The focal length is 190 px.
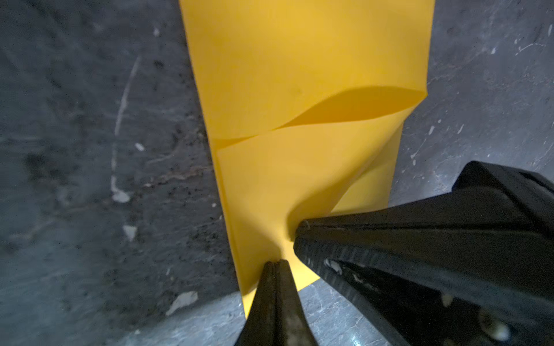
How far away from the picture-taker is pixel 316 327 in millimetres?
139

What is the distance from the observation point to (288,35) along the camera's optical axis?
0.061 metres

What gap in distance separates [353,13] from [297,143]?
1.84 inches

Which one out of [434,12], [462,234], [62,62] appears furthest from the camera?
[434,12]

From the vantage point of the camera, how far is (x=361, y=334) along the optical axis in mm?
185

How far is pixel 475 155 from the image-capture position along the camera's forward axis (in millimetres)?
159

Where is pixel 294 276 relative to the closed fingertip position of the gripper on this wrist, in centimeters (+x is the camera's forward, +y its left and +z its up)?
(1.0, -1.1, -0.5)

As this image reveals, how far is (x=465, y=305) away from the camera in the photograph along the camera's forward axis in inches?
2.59

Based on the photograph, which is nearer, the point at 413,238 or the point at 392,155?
the point at 413,238

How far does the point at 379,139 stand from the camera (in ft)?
0.311

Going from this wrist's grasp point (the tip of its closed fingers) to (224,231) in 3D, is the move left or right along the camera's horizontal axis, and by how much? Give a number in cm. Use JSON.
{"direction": "left", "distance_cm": 2.0}

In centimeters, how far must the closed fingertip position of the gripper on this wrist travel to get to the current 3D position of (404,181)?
9.6

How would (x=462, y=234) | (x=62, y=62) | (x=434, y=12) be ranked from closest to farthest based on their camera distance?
1. (x=62, y=62)
2. (x=462, y=234)
3. (x=434, y=12)

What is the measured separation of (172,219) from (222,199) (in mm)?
17

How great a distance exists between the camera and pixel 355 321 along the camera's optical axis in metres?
0.166

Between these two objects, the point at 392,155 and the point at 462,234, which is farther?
the point at 392,155

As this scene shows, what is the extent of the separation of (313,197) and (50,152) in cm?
8.5

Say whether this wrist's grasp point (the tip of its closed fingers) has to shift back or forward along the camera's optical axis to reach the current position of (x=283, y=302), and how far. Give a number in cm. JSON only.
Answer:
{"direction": "back", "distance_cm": 2.7}

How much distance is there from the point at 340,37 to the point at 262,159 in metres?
0.050

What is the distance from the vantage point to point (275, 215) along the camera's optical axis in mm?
83

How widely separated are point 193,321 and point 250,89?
0.312 feet

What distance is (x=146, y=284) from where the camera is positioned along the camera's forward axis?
0.070 m

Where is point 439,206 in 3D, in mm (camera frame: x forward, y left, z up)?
(74, -63, -15)

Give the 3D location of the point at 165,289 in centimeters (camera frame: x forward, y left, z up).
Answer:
(7.4, 4.2, -4.5)

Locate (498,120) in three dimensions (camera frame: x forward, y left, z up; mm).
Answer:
(156, -181, 32)

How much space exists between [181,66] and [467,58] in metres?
0.149
